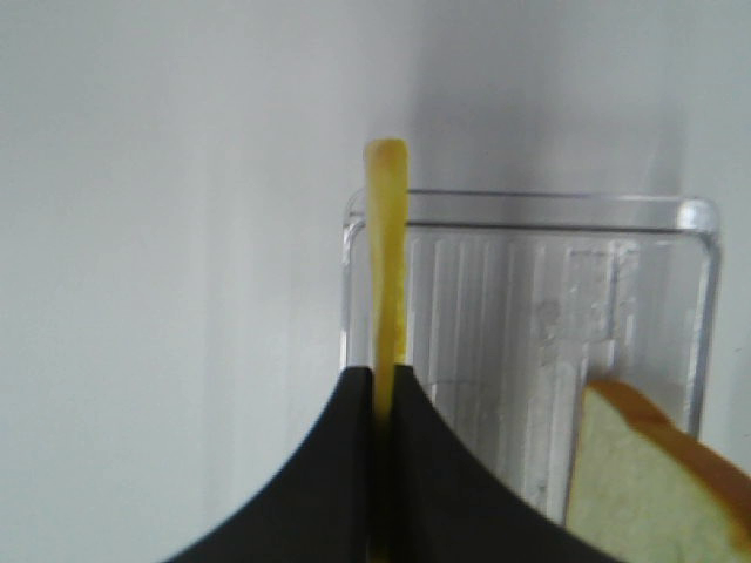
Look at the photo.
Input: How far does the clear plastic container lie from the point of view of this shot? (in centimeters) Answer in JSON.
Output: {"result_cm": 26.2}
